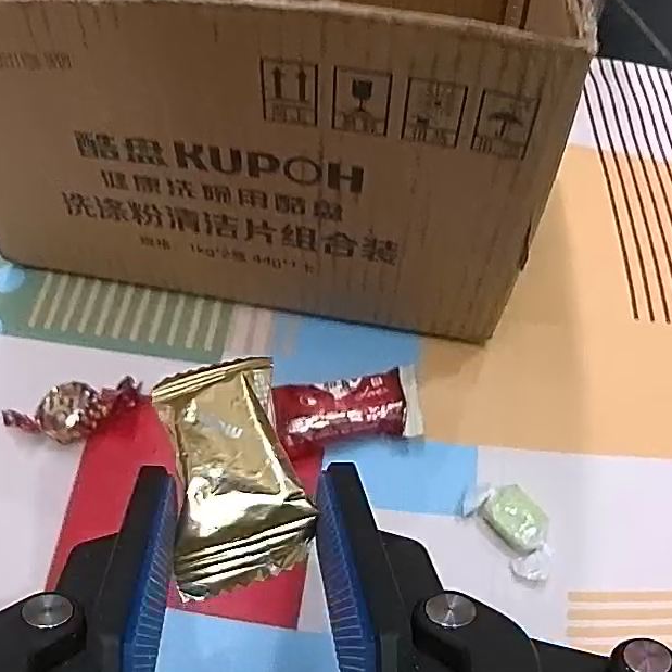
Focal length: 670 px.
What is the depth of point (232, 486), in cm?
12.6
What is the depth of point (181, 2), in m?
0.174
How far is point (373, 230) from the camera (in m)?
0.233
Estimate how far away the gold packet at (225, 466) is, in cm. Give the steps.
Real span ≈ 4.5 cm
Edge pixels: (201, 368), (254, 582)
Span in pixels = √((254 - 201)² + (582 - 368)²) = 220 px
Distance = focal length · real span / span in pixels = 670 · 4.5 / 220 = 13.7 cm
